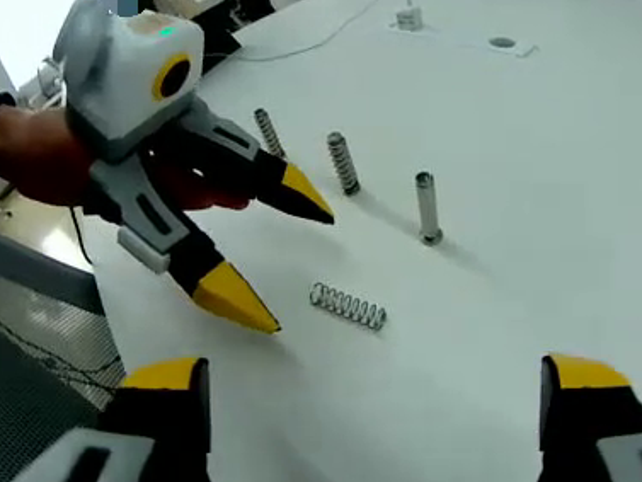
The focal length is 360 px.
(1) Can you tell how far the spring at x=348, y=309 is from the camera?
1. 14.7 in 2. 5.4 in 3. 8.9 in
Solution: 3
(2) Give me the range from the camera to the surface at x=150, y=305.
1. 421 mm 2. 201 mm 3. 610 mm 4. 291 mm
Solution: 4
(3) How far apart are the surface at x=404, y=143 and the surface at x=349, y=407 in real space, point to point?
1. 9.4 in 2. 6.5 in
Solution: 1
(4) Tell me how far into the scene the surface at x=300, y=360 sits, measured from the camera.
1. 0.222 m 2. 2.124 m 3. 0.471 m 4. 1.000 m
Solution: 1
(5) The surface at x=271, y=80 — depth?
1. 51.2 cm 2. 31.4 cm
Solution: 1
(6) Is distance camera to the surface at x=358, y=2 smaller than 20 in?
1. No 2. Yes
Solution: 1
